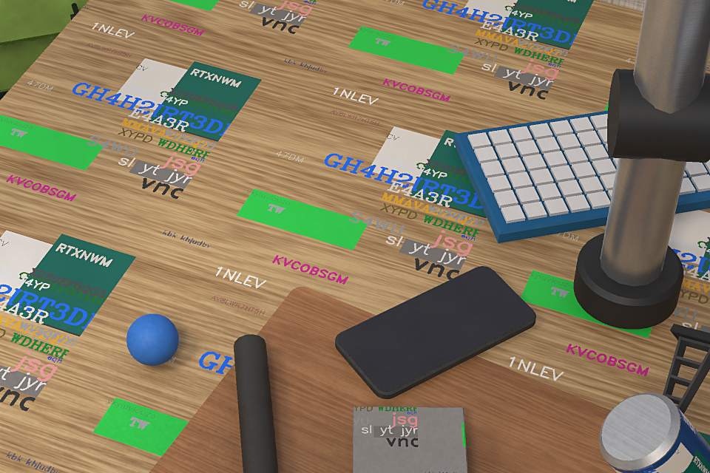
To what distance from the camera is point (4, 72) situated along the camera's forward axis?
2.496m

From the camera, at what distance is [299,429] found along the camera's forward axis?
115.5 cm

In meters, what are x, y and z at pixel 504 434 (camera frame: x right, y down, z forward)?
(0.111, 0.147, 1.155)

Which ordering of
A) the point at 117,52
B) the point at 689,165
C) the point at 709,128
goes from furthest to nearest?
the point at 117,52, the point at 689,165, the point at 709,128

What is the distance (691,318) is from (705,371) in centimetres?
23.7

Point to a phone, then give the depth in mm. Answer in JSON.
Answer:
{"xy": [434, 332], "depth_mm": 1215}

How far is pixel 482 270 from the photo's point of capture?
1.263 meters

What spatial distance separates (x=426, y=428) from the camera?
1122 mm

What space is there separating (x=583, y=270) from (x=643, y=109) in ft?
0.587

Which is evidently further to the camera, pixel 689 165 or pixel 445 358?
pixel 689 165

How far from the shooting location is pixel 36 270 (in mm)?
1267

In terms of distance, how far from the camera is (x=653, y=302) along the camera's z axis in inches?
47.62

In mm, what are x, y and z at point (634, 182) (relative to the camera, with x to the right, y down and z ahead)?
(206, -40, 1147)

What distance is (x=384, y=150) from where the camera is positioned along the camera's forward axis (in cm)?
137.8

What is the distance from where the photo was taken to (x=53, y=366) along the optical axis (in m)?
1.195

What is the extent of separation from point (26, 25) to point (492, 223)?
1171 millimetres

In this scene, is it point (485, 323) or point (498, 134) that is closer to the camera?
point (485, 323)

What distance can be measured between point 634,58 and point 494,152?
0.697 ft
